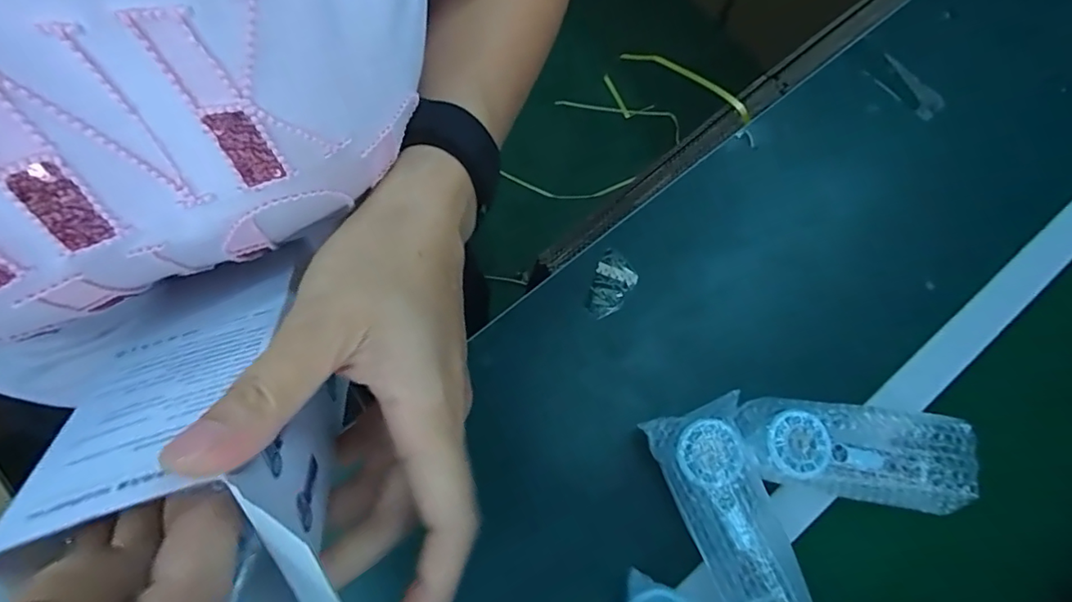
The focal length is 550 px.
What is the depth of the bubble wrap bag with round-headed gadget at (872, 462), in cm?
49.2
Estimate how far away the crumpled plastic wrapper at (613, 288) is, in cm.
58.1
